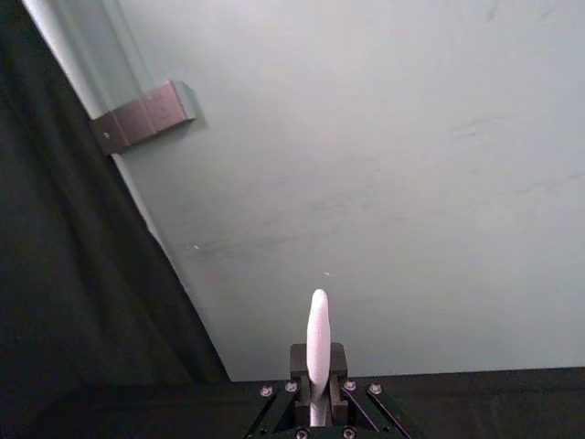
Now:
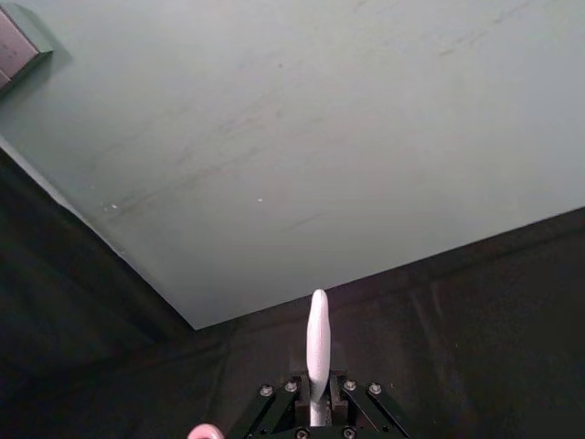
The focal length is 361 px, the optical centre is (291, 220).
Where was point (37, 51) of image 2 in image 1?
[185, 117]
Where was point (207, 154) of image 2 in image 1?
[292, 224]
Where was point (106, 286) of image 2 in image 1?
[166, 315]
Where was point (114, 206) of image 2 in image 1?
[196, 247]
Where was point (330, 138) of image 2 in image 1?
[404, 237]
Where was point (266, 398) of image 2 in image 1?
on the gripper
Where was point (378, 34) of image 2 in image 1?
[467, 164]
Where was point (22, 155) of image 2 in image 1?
[137, 188]
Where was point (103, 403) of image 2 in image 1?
[159, 426]
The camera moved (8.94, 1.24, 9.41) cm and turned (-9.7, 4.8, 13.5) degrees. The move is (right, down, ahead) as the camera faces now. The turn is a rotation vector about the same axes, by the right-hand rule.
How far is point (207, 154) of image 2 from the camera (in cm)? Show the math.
Same point in image 1: (292, 224)
Lens distortion: small
Without the rotation = (292, 224) rotated by (9.7, -4.8, -13.5) degrees = (255, 166)
Parallax in x = 255 − 207 = 48 px
Pixels from centre = 255 − 291 = -36 px
Depth = (focal length × move right − pixels from centre × move ahead) / parallax = (361 × 8.94 − (-36) × 9.41) / 48 = (3227.34 − (-338.76)) / 48 = 3566.1 / 48 = 74.3 cm
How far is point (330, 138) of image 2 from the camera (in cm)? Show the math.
Same point in image 1: (404, 237)
Lens distortion: small
Without the rotation = (404, 237) rotated by (9.7, -4.8, -13.5) degrees = (367, 153)
Parallax in x = 367 − 330 = 37 px
Pixels from centre = 367 − 291 = 76 px
Depth = (focal length × move right − pixels from centre × move ahead) / parallax = (361 × 8.94 − 76 × 9.41) / 37 = (3227.34 − 715.16) / 37 = 2512.18 / 37 = 67.9 cm
